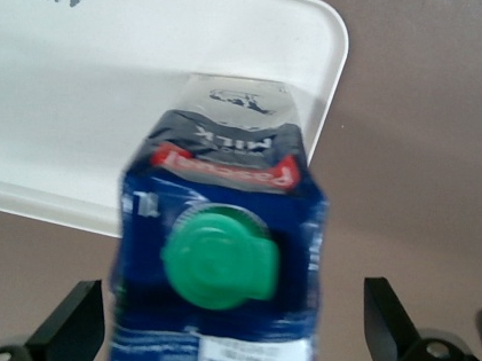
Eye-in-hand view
The carton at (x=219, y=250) closer than 2 cm to the fingertips? Return a boolean.
false
